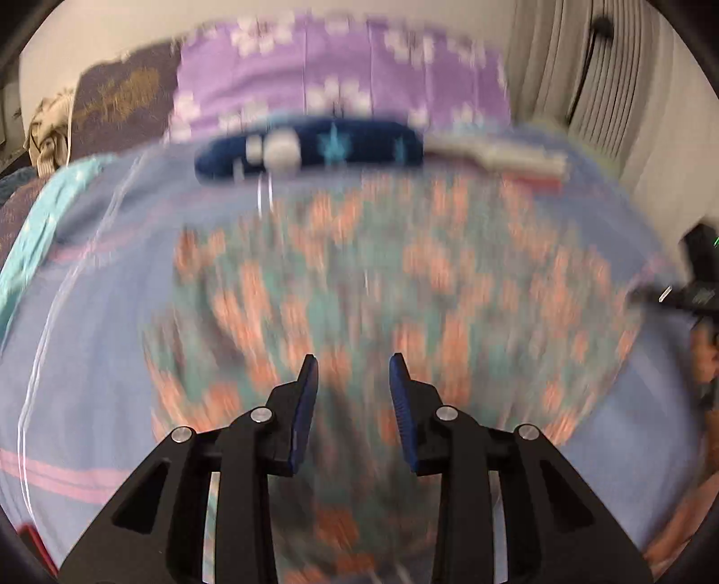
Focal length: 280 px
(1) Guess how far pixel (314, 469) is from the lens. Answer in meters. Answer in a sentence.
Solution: Pixel (314, 469) is at a depth of 0.113 m.
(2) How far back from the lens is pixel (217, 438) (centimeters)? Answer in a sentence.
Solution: In camera coordinates, pixel (217, 438) has a depth of 6.9 cm.
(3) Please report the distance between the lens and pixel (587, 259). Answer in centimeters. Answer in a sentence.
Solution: Looking through the camera, pixel (587, 259) is about 25.4 cm away.
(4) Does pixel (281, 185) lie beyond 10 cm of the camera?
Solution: yes
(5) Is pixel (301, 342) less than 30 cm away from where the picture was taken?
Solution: yes
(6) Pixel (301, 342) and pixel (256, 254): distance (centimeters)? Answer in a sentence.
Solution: As the crow flies, pixel (301, 342) to pixel (256, 254) is 9.4 cm.
